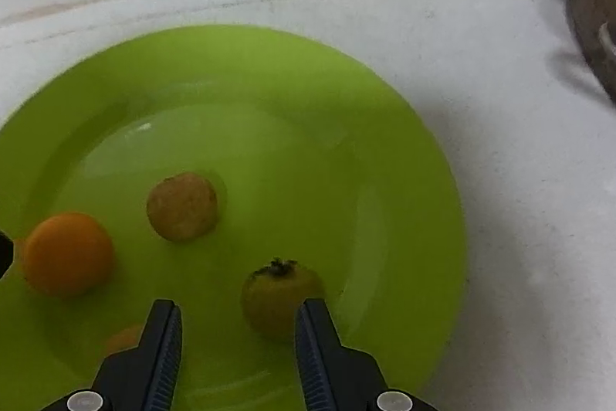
Question: On a slide of this picture viewed from its printed side, which way from the brownish round fruit @ [183, 206] is the dark calyx, left or right?
Answer: right

Question: Suppose the robot spins its wrist half a turn around the camera's viewing axis. Would the dark calyx then appear left or right of the brownish round fruit @ [183, 206]?
Answer: left

